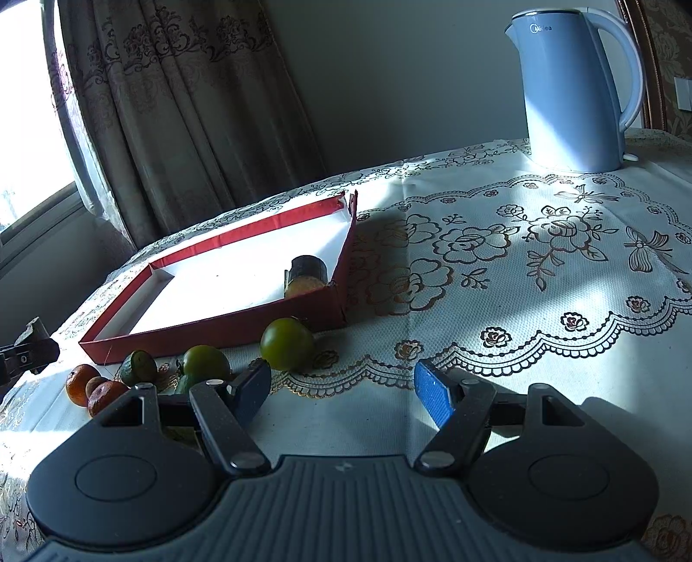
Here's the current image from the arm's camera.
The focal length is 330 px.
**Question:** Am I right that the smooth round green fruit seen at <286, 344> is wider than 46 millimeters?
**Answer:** Nope.

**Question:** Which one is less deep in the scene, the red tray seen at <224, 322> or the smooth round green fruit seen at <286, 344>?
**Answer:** The smooth round green fruit.

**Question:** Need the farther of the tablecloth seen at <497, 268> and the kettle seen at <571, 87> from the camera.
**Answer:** The kettle.

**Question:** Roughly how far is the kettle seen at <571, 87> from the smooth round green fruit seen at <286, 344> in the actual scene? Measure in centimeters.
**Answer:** 44.5 centimeters.

